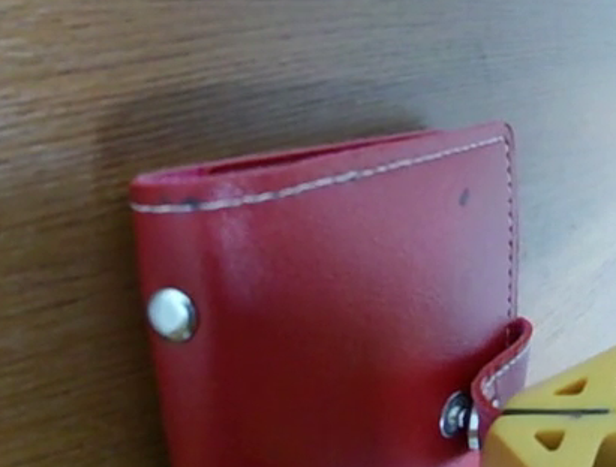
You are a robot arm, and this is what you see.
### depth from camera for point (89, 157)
Somewhere near 7.6 centimetres.

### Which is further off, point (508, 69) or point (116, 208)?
It's point (508, 69).

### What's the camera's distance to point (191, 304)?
7.3 centimetres, roughly.

